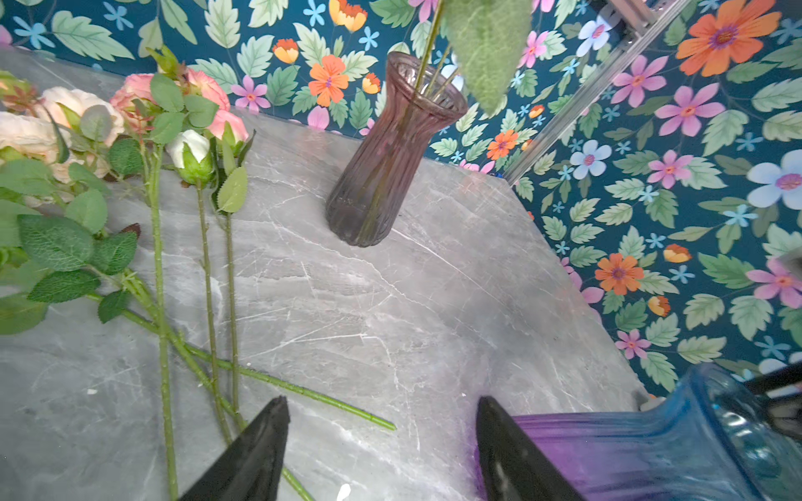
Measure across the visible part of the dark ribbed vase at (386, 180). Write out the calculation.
Actual size: about 20.4 cm
Edge pixels: (359, 245), (422, 96)
Apparent size = sqrt((422 - 359)^2 + (245 - 96)^2) = 162 px
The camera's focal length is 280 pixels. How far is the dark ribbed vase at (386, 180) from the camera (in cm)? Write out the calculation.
Distance from the camera = focal length * actual size / apparent size = 280 * 20.4 / 162 = 35.3 cm
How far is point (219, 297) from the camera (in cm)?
29.2
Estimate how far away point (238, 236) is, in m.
0.340
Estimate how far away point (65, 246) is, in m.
0.233
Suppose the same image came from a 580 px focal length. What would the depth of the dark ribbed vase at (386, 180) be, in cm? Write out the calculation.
Distance from the camera = focal length * actual size / apparent size = 580 * 20.4 / 162 = 73.0 cm
